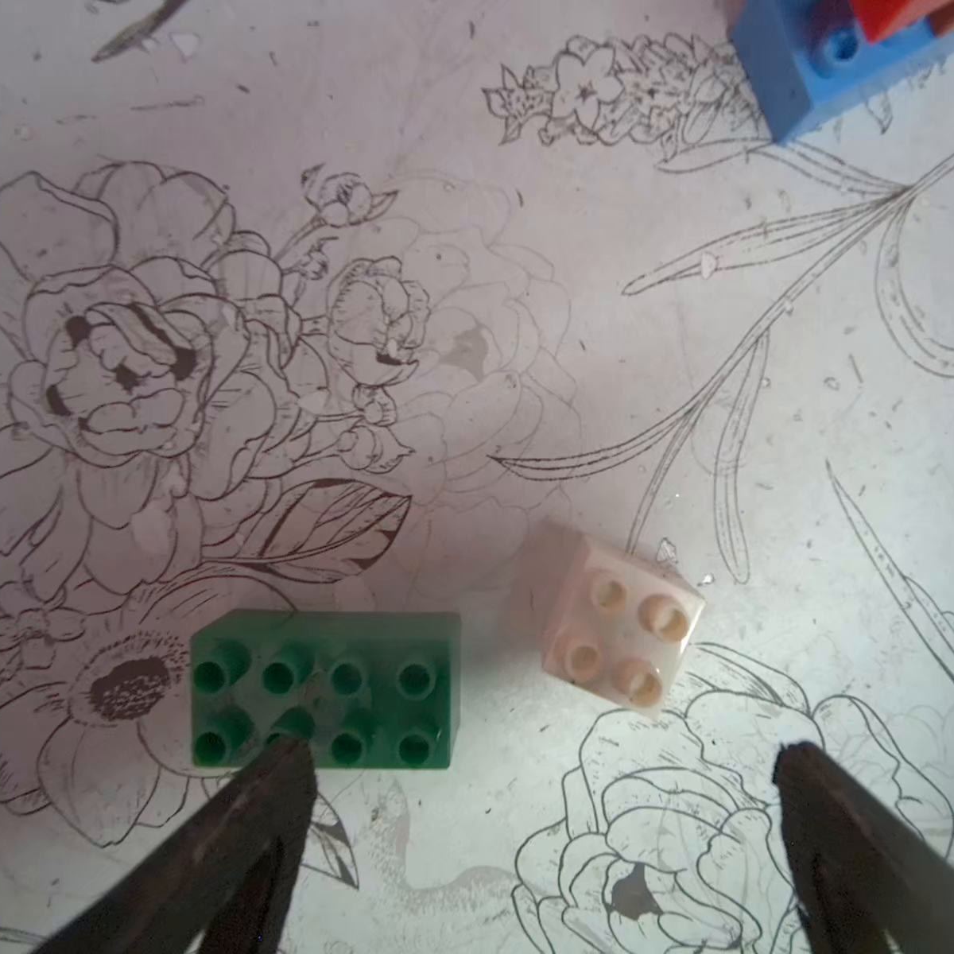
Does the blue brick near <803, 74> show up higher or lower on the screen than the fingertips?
higher

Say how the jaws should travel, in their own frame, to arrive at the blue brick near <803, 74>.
right by 2.4 inches; up by 4.3 inches; forward by 3.6 inches

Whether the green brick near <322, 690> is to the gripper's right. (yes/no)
no

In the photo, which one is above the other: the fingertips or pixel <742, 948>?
the fingertips

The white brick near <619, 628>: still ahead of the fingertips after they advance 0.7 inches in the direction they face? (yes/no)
yes

